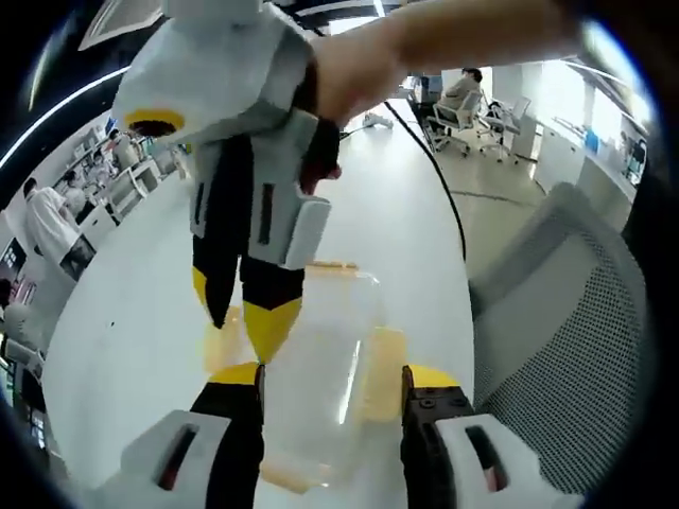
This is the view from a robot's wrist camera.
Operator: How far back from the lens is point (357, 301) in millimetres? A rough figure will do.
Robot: Maybe 256 millimetres.
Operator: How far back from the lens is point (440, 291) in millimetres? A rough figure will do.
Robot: Maybe 247 millimetres.
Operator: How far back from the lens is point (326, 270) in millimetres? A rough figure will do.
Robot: Maybe 203 millimetres.
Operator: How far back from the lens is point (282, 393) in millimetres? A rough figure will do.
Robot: Maybe 192 millimetres.
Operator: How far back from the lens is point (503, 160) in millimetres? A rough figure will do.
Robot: Maybe 2303 millimetres.
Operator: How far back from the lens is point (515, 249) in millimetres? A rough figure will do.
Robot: Maybe 180 millimetres.
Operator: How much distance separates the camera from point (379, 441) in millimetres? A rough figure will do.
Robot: Around 150 millimetres.
